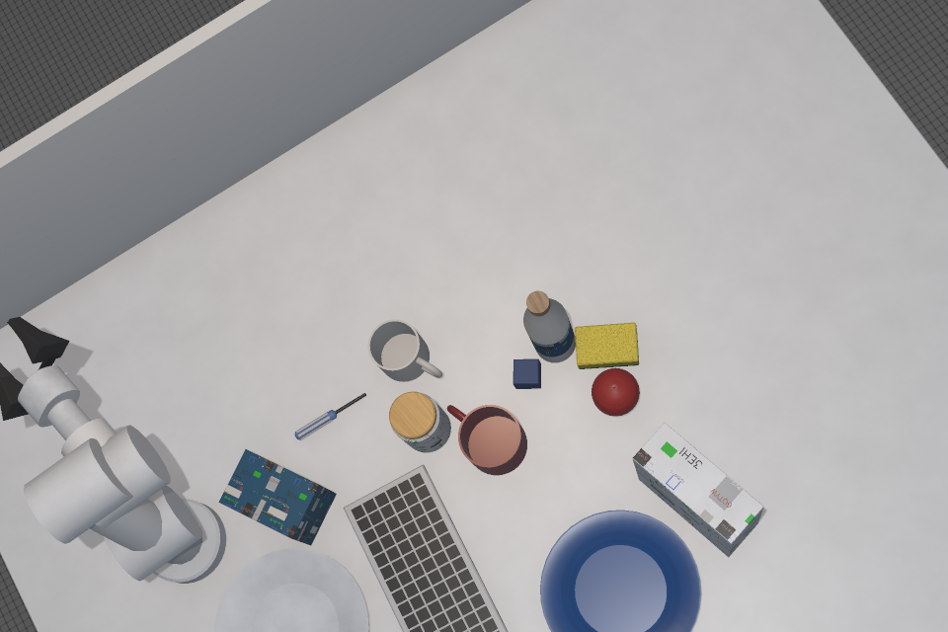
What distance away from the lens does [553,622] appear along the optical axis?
77.36 inches

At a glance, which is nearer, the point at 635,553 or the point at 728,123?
the point at 635,553

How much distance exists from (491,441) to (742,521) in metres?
0.418

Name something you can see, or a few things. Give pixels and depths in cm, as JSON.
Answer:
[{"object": "box", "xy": [277, 498], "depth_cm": 198.1}, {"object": "cube", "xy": [527, 373], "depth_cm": 203.5}]

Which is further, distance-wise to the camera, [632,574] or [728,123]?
[728,123]

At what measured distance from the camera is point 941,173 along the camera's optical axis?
2.051m

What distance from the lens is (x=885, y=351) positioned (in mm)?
2002

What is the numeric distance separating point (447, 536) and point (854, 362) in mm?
618

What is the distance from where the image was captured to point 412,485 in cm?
204.3

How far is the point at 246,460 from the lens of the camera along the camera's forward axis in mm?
2001

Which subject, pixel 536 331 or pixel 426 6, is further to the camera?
pixel 426 6

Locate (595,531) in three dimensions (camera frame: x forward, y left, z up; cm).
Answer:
(199.0, -16.9, -29.9)

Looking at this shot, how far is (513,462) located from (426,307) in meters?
0.279

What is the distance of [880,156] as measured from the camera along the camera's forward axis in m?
2.071

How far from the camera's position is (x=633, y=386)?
1.992 meters

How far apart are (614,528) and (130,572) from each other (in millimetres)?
658

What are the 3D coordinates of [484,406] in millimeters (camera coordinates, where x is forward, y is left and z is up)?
(1990, -14, -125)

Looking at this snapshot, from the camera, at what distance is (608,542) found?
1.989 metres
